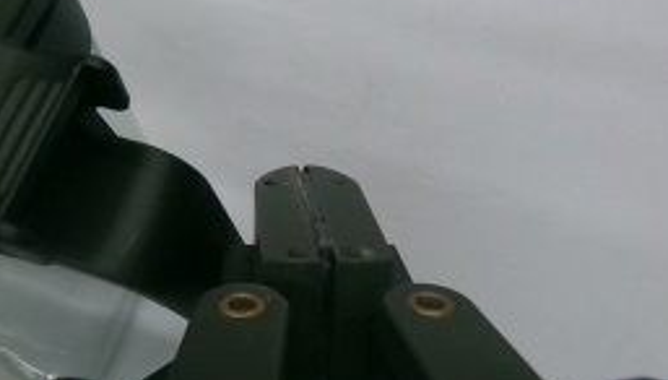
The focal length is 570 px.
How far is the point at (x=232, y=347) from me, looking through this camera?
0.062 m
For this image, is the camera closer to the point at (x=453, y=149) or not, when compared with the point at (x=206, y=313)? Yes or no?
no
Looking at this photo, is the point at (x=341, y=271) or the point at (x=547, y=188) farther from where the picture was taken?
the point at (x=547, y=188)
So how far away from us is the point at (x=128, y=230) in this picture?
0.073 m
